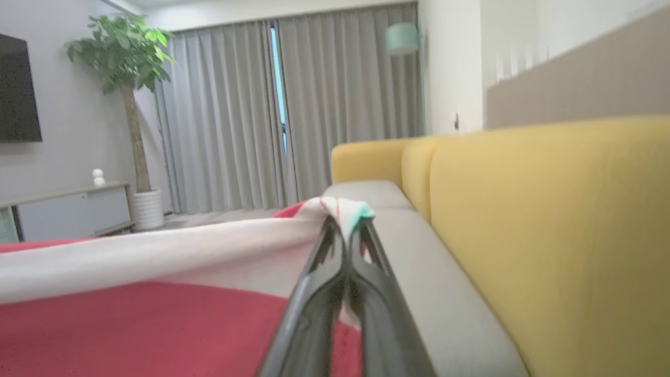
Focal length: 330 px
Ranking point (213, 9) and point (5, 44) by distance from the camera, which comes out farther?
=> Point (213, 9).
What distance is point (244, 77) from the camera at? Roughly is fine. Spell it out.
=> Three hundred sixty-five centimetres.
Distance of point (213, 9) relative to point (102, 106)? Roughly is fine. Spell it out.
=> One hundred fifty-two centimetres.
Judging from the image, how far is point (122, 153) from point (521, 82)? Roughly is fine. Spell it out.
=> Three hundred forty-one centimetres.
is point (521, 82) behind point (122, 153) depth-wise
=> Nope.
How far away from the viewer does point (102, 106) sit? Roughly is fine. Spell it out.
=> Three hundred four centimetres.
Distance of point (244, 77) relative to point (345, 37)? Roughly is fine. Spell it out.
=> One hundred sixteen centimetres.
